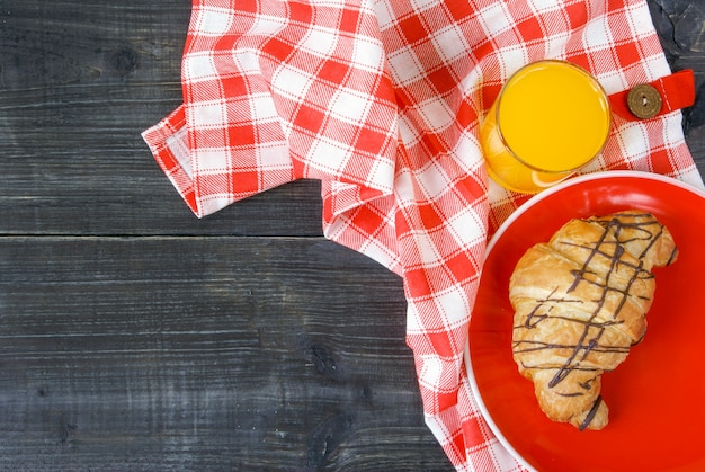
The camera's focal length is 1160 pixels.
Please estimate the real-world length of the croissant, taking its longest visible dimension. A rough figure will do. Roughly 136 millimeters at its longest.
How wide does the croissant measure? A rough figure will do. Maybe 90 millimeters.
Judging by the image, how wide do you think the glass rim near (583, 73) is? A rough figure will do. 75 millimeters, roughly.
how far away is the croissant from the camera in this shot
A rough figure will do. 732 millimeters, roughly.
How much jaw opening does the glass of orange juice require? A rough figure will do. I'd estimate 73 millimeters.
